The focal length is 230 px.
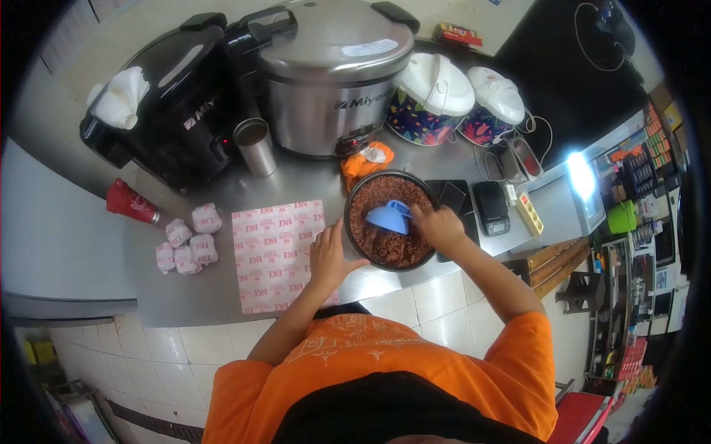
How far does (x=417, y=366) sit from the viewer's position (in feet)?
0.70

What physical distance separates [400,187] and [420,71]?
332 mm

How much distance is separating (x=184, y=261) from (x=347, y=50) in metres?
0.60

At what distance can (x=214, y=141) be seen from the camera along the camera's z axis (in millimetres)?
454

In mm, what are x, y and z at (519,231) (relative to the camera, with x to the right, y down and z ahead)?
(635, 28, 664)

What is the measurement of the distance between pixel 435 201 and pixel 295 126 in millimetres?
400

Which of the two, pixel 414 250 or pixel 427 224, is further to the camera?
pixel 414 250

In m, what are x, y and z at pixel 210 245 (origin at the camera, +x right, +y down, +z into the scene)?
(-0.346, 0.055, 0.502)

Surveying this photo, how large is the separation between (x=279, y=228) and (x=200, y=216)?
0.710 ft

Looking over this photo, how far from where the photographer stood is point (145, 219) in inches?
17.94

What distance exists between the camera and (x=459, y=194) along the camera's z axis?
2.133ft

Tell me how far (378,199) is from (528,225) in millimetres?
629

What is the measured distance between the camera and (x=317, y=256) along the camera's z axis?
0.43 meters

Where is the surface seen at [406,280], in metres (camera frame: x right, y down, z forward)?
(0.161, 0.155, 0.598)

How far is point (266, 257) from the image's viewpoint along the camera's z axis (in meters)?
0.56

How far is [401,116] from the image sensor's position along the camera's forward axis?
59.5 centimetres

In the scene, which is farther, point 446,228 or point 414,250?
point 414,250

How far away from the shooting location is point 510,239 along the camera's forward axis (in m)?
0.66

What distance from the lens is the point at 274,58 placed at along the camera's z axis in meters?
0.32

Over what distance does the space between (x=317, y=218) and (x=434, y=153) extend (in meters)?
0.46
